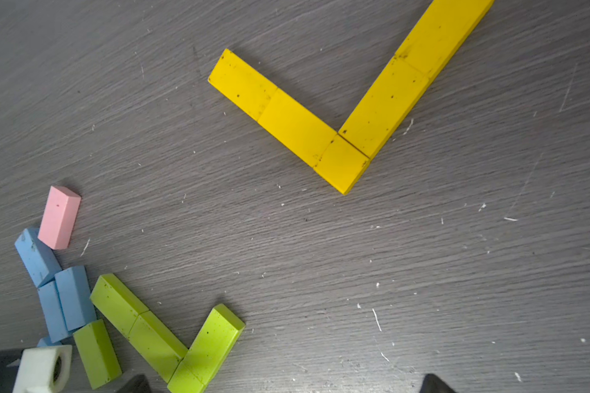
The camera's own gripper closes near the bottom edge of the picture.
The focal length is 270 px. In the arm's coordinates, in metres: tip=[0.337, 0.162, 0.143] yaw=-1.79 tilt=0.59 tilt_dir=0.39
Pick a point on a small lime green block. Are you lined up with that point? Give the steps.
Small lime green block: at (92, 339)
Spot straight below the gripper: (351, 301)
Offset right in the picture ≈ -0.270 m
Offset up in the picture ≈ -0.058 m
Picture right, in the arm's axes = (cos(yaw), sin(yaw)) = (cos(-1.79), sin(-1.79)) = (-0.217, -0.976)
Picture up, in the arm's axes = (-sin(yaw), cos(yaw)) = (0.976, -0.217)
Move = offset right × picture right + offset up × picture up = -0.270 × (-0.217, -0.976) + (-0.058) × (0.976, -0.217) = (0.002, 0.276) m
Target = tip + move = (0.337, 0.162) + (0.002, 0.276) = (0.339, 0.438) m
Distance to move = √(0.002² + 0.276²) = 0.276 m
Lined up (within 0.02 m)? 0.276 ≥ 0.02, so no
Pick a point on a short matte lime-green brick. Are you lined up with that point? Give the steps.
Short matte lime-green brick: at (152, 337)
Spot straight below the gripper: (351, 301)
Offset right in the picture ≈ -0.186 m
Offset up in the picture ≈ -0.045 m
Picture right, in the arm's axes = (cos(yaw), sin(yaw)) = (cos(-1.79), sin(-1.79)) = (-0.217, -0.976)
Picture up, in the arm's axes = (-sin(yaw), cos(yaw)) = (0.976, -0.217)
Move = offset right × picture right + offset up × picture up = -0.186 × (-0.217, -0.976) + (-0.045) × (0.976, -0.217) = (-0.004, 0.191) m
Target = tip + move = (0.337, 0.162) + (-0.004, 0.191) = (0.333, 0.353) m
Distance to move = √((-0.004)² + 0.191²) = 0.191 m
Lined up (within 0.02 m)? 0.191 ≥ 0.02, so no
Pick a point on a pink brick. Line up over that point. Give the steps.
Pink brick: at (62, 206)
Spot straight below the gripper: (351, 301)
Offset right in the picture ≈ -0.308 m
Offset up in the picture ≈ 0.075 m
Picture right, in the arm's axes = (cos(yaw), sin(yaw)) = (cos(-1.79), sin(-1.79)) = (-0.217, -0.976)
Picture up, in the arm's axes = (-sin(yaw), cos(yaw)) = (0.976, -0.217)
Move = offset right × picture right + offset up × picture up = -0.308 × (-0.217, -0.976) + 0.075 × (0.976, -0.217) = (0.140, 0.284) m
Target = tip + move = (0.337, 0.162) + (0.140, 0.284) = (0.477, 0.446) m
Distance to move = √(0.140² + 0.284²) = 0.317 m
Lined up before the move (within 0.02 m)? 0.317 ≥ 0.02, so no
